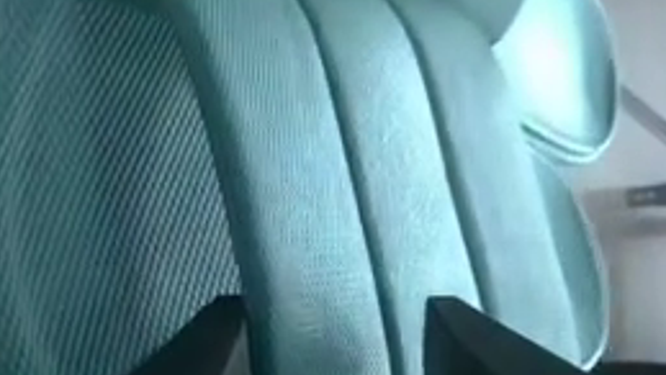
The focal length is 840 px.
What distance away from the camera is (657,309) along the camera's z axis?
303.1 cm

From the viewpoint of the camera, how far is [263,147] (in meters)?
0.116

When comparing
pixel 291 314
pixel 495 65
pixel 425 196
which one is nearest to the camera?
pixel 291 314

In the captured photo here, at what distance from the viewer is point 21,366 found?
0.344 ft

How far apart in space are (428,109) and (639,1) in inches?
132.02

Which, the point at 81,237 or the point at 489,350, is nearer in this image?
the point at 489,350

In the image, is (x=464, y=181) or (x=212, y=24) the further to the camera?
(x=464, y=181)

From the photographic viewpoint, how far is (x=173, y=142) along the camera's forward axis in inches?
4.79

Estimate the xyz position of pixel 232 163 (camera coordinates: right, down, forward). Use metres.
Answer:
(-0.014, -0.003, 0.113)

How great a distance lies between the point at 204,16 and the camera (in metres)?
0.118

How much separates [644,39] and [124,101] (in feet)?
11.064

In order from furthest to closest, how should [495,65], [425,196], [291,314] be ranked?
1. [495,65]
2. [425,196]
3. [291,314]

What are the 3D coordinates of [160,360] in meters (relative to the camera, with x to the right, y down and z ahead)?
(-0.018, 0.018, 0.084)

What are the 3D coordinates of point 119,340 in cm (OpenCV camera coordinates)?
(-2.9, 2.1, 11.2)

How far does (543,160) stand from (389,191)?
15.2 cm

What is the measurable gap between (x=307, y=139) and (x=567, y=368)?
53 mm

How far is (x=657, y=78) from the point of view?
327.4 cm

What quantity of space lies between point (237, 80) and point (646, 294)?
122.11 inches

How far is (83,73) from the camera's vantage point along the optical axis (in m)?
0.117

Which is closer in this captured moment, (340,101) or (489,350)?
(489,350)

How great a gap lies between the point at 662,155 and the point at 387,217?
3372 millimetres

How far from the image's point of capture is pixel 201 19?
4.61 inches

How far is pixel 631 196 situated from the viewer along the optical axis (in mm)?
2983
